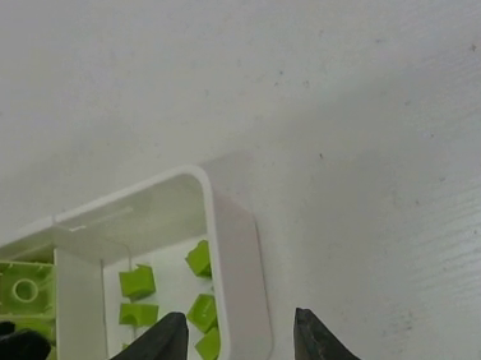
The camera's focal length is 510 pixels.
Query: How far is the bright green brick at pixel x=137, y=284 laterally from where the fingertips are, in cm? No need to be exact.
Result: 6 cm left
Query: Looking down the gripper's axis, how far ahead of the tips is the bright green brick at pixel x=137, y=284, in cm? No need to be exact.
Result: roughly 10 cm
